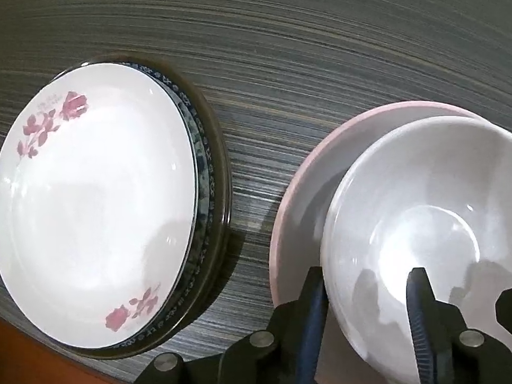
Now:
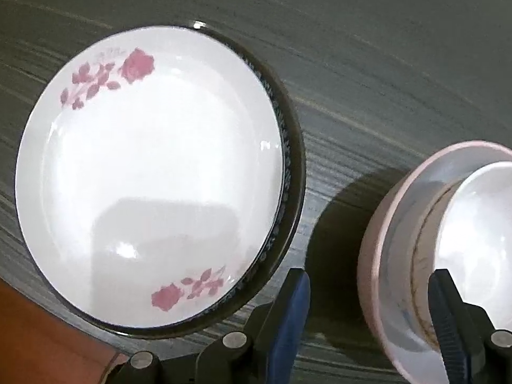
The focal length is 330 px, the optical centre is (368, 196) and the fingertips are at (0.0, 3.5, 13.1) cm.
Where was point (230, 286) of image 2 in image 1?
[162, 303]
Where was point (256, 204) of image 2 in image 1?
[178, 217]
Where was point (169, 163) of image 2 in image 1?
[108, 191]
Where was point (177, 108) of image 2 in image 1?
[109, 138]
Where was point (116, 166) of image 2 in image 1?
[69, 202]
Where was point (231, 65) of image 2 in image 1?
[146, 87]
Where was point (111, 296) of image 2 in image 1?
[75, 322]
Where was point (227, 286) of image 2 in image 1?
[159, 303]
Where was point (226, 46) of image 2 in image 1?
[142, 70]
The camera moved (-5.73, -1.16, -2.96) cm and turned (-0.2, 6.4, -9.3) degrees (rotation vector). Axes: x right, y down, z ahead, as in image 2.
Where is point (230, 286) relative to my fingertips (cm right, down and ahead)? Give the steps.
Match in image 1: (162, 303)
Lens distortion: too large to triangulate
Estimated depth ≈ 16.1 cm
Right of the camera ≈ -7.4 cm
Down from the camera ≈ 4.8 cm
From the fingertips = (right, down, depth) - fingertips = (-7.4, 4.8, 16.1) - (0.0, 3.5, 13.1) = (-7.4, 1.3, 3.0) cm
Would closing now pinch that exact spot? no
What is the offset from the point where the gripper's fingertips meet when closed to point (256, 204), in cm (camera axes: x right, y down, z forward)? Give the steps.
Match in image 1: (178, 217)
Lens distortion: too large to triangulate
Estimated depth ≈ 18.3 cm
Right of the camera ≈ -6.4 cm
Down from the camera ≈ 0.4 cm
From the fingertips = (right, down, depth) - fingertips = (-6.4, 0.4, 18.3) - (0.0, 3.5, 13.1) = (-6.4, -3.1, 5.2) cm
Would closing now pinch that exact spot? no
